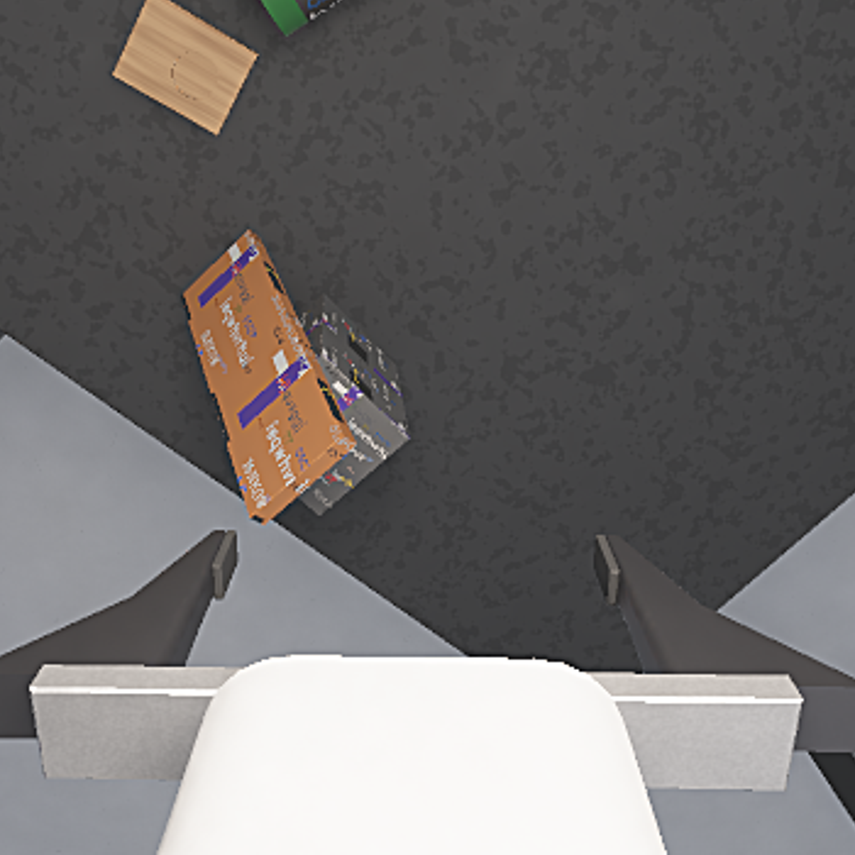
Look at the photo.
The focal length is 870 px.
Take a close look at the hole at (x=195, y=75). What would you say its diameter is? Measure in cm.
2.7 centimetres
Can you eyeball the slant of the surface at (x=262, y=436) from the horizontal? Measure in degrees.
65 degrees
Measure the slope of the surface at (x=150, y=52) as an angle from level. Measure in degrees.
0 degrees
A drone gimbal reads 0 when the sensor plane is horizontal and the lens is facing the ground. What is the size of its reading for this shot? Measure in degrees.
26 degrees
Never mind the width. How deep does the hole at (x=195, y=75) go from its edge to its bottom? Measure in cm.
0.3 centimetres
